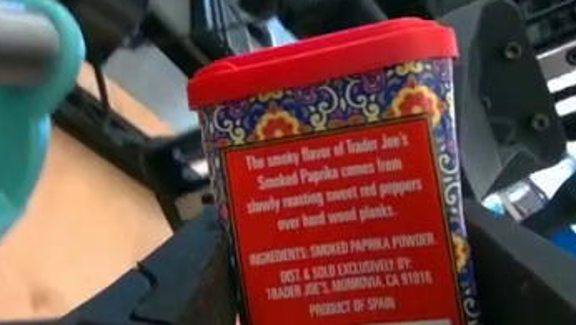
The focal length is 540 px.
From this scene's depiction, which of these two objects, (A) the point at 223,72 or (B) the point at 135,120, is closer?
(A) the point at 223,72

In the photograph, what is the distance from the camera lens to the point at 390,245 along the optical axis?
3.33 inches

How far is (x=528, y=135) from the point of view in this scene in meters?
0.17

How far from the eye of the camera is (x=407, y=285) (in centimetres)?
8.4

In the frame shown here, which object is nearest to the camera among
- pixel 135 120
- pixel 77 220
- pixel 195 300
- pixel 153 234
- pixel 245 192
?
pixel 195 300

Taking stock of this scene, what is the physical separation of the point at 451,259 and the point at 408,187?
13mm

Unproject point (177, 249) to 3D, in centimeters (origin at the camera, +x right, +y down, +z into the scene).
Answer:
(-1.7, 1.3, 8.4)

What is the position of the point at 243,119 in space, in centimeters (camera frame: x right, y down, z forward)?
(-0.7, -0.7, 8.8)

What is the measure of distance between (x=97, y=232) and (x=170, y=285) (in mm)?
470

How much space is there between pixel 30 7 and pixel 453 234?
0.15m

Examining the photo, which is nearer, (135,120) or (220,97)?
(220,97)

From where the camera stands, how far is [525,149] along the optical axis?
0.17 m

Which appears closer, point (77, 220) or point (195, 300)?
point (195, 300)

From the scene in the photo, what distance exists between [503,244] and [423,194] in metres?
0.01

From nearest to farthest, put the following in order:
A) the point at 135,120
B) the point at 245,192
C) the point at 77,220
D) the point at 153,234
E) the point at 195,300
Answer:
1. the point at 195,300
2. the point at 245,192
3. the point at 77,220
4. the point at 153,234
5. the point at 135,120

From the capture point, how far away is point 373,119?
0.274 feet

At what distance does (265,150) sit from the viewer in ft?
0.29

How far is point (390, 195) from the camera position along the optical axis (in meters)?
0.08

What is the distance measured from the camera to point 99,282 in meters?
0.47

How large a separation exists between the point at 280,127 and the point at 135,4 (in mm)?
490

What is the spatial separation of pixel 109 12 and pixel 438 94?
49.6cm

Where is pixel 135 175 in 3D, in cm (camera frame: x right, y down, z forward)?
(-17.4, 1.4, 62.3)

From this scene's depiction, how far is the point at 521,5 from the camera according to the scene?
0.561 ft
